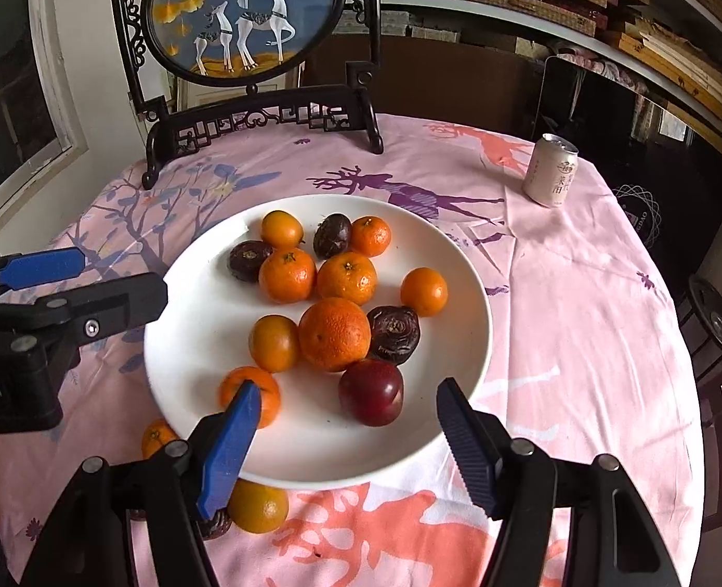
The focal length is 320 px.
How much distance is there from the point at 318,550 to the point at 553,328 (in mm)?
248

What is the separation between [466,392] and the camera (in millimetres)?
179

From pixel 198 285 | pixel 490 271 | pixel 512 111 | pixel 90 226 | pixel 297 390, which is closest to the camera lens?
pixel 297 390

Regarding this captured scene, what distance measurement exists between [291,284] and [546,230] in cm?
29.2

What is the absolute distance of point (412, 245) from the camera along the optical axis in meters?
0.279

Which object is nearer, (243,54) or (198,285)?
(198,285)

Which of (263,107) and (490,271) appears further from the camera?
(263,107)

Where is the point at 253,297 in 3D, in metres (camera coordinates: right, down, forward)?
(-0.089, 0.003, 0.257)

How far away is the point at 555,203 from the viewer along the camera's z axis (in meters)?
0.365

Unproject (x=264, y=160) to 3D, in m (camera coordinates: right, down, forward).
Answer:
(-0.141, -0.198, 0.431)

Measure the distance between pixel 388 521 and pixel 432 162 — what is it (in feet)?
1.431

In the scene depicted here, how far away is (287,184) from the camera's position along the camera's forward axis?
37.7 centimetres

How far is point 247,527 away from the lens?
134 mm

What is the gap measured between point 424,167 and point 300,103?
8.85 inches

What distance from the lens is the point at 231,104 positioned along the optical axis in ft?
1.361

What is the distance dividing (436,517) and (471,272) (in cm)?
17.8

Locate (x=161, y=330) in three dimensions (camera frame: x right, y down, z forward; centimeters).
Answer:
(-15.0, 2.7, 20.6)

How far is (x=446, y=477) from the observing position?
0.563 feet

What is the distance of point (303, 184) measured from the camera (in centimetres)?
37.6

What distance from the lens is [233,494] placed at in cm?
14.0

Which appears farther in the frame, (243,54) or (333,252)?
(243,54)

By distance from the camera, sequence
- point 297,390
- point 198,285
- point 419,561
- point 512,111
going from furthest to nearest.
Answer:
point 512,111, point 198,285, point 297,390, point 419,561

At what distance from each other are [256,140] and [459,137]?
357 millimetres
